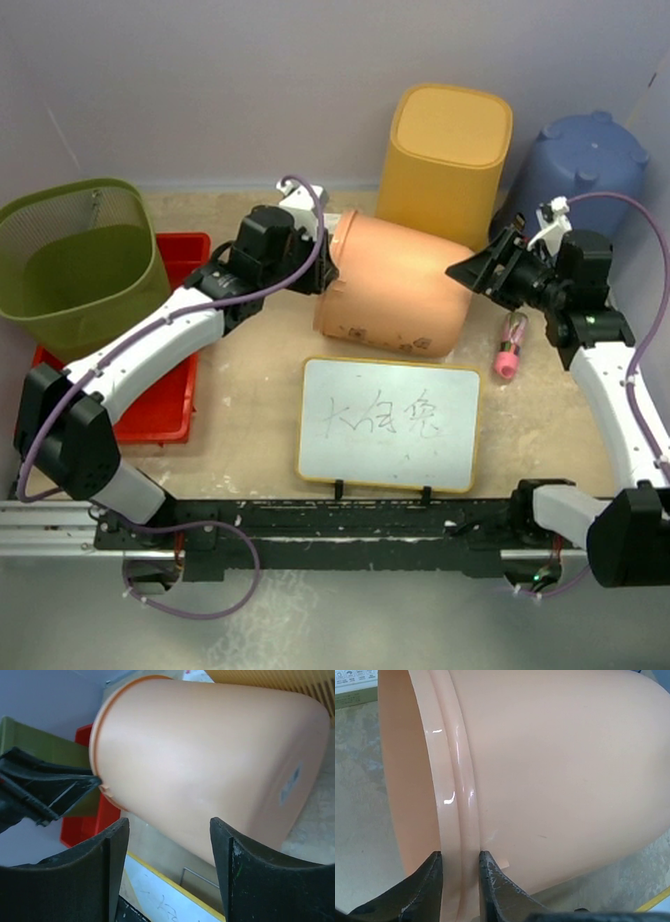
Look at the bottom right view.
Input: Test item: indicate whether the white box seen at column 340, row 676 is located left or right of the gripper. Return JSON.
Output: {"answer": "left"}
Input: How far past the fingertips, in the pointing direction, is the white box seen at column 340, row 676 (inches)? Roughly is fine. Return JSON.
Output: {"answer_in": 10}
